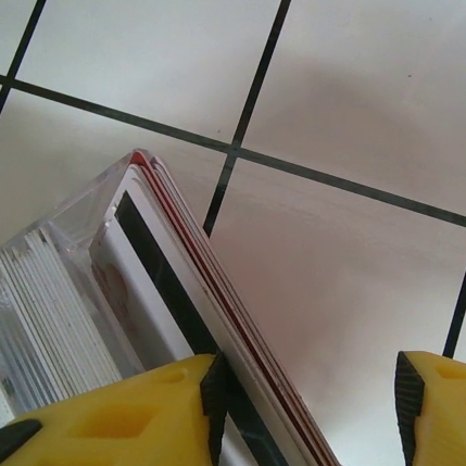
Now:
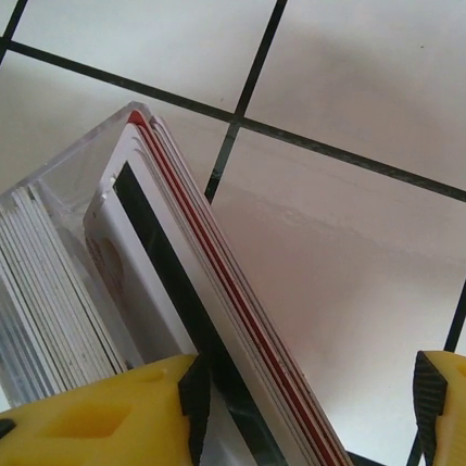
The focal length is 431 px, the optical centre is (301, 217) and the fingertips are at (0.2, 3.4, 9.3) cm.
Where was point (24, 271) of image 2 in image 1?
[38, 310]
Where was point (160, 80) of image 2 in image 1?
[160, 115]
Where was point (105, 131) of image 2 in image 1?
[110, 176]
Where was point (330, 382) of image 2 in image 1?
[330, 403]
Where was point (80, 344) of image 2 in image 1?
[92, 377]
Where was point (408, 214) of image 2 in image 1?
[402, 237]
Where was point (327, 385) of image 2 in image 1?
[327, 405]
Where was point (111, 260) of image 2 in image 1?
[116, 284]
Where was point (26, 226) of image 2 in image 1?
[39, 267]
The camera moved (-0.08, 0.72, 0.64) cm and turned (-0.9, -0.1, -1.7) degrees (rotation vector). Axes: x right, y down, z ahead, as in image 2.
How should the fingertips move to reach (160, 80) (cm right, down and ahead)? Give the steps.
In image 1: (160, 115)
Lens distortion: small
Corrected for the turn = (160, 115) rotated by (0.9, 0.1, 1.7) degrees = (163, 104)
Disparity in y = 104 − 80 = 24 px
Pixels from centre = 104 − 217 = -113 px
Depth = (focal length × move down − pixels from centre × move ahead) / disparity = (431 × 0.72 − (-113) × 0.64) / 24 = (310.32 − (-72.32)) / 24 = 382.64 / 24 = 15.9 cm
Right of the camera = (x − centre x) × depth / focal length = (160 − 301) × 15.9 / 431 = -5.2 cm
Down from the camera = (y − centre y) × depth / focal length = (80 − 217) × 15.9 / 431 = -5.1 cm
Offset = (right, down, depth) − fingertips = (-5.2, -5.1, 15.9) − (0.2, 3.4, 9.3) = (-5.4, -8.5, 6.6) cm
Between the fingers? no
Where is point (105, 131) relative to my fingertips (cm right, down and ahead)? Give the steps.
In image 1: (110, 176)
Lens distortion: small
Corrected for the turn = (110, 176) rotated by (0.9, 0.1, 1.7) degrees = (112, 164)
Disparity in y = 164 − 131 = 33 px
Pixels from centre = 164 − 217 = -53 px
Depth = (focal length × move down − pixels from centre × move ahead) / disparity = (431 × 0.72 − (-53) × 0.64) / 33 = (310.32 − (-33.92)) / 33 = 344.24 / 33 = 10.4 cm
Right of the camera = (x − centre x) × depth / focal length = (105 − 301) × 10.4 / 431 = -4.7 cm
Down from the camera = (y − centre y) × depth / focal length = (131 − 217) × 10.4 / 431 = -2.1 cm
Offset = (right, down, depth) − fingertips = (-4.7, -2.1, 10.4) − (0.2, 3.4, 9.3) = (-4.9, -5.5, 1.1) cm
Between the fingers? no
